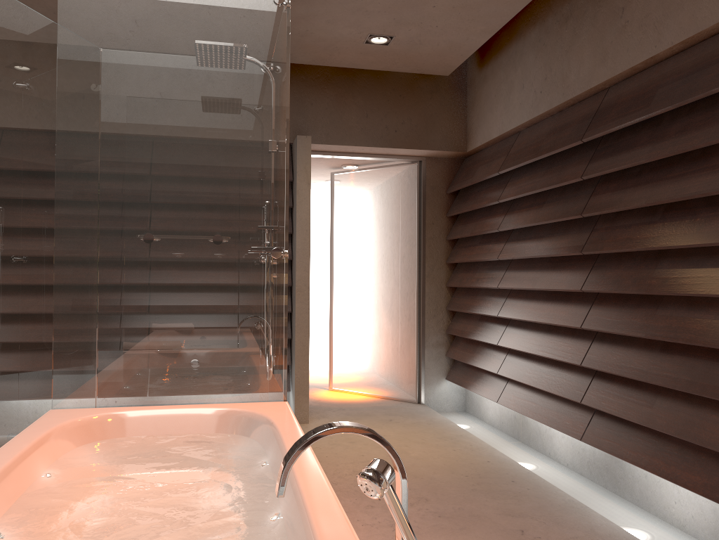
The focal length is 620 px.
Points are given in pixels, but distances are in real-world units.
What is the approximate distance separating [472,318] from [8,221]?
3.17 m

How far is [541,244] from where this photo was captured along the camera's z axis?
11.9ft

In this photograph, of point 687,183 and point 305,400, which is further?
point 305,400

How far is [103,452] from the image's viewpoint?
209 centimetres

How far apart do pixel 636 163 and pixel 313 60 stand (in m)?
2.38

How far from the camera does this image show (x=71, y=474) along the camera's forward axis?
6.09 ft

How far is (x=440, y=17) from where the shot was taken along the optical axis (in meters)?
3.55

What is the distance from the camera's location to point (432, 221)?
506 cm

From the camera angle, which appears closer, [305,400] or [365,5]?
[365,5]

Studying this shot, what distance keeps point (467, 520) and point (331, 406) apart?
2.40 meters

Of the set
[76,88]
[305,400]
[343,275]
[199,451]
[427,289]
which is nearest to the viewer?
[199,451]

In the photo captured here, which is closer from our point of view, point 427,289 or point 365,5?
point 365,5

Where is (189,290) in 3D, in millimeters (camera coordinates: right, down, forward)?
(-683, 80, 2497)

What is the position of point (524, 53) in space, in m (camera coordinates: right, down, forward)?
(1.04, -1.37, 3.95)

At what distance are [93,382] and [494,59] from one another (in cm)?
338

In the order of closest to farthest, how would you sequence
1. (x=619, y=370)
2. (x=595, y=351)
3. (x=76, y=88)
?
(x=76, y=88), (x=619, y=370), (x=595, y=351)

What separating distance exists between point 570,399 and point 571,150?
135 cm

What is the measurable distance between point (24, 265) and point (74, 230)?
1.71ft

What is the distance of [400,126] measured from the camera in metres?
4.75

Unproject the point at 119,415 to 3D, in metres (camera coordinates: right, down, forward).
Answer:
(-0.90, 0.54, 2.33)

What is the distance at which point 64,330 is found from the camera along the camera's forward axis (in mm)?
2396

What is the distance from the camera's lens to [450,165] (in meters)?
5.10

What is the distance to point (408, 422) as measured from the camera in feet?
14.4
